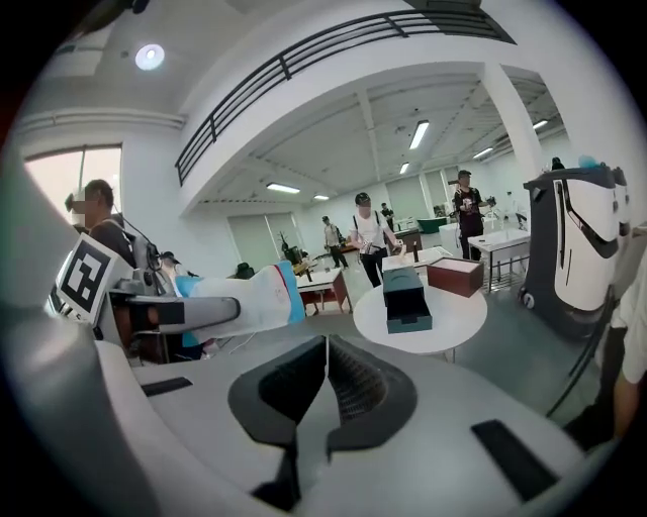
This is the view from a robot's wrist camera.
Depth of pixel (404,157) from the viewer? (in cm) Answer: 406.5 centimetres.
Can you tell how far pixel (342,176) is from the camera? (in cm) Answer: 467.8 centimetres.
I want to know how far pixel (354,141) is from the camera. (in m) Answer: 2.713 metres.
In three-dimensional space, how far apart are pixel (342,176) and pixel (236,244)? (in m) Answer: 3.894 metres.
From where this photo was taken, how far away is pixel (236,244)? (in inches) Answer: 150.7 inches.
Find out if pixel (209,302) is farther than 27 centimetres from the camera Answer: No.
